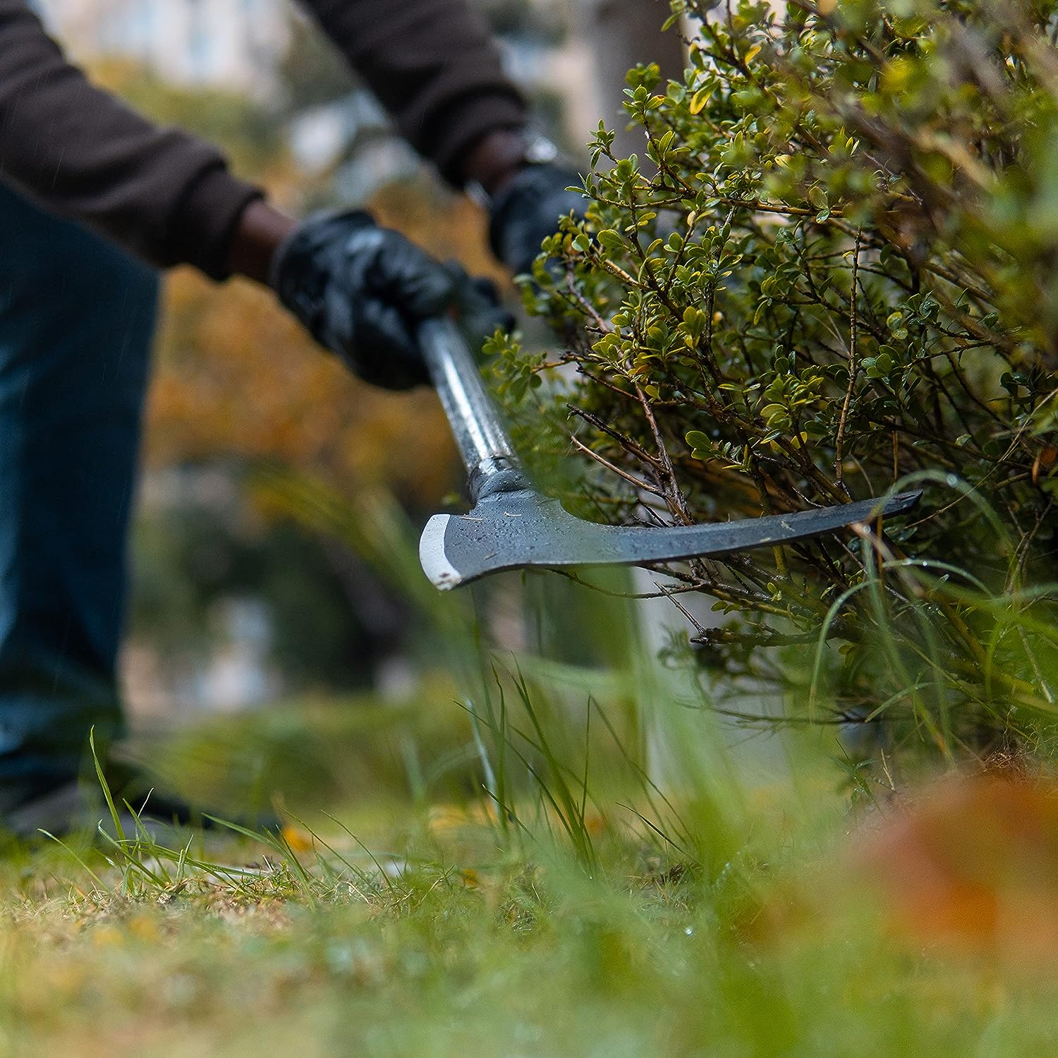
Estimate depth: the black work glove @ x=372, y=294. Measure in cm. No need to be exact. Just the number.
95
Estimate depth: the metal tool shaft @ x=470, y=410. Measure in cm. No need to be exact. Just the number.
77
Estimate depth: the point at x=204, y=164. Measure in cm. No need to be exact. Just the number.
96
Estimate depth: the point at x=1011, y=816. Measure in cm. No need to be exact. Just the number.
56
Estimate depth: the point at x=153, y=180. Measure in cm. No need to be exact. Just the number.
95
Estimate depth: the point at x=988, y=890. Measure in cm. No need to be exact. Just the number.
56
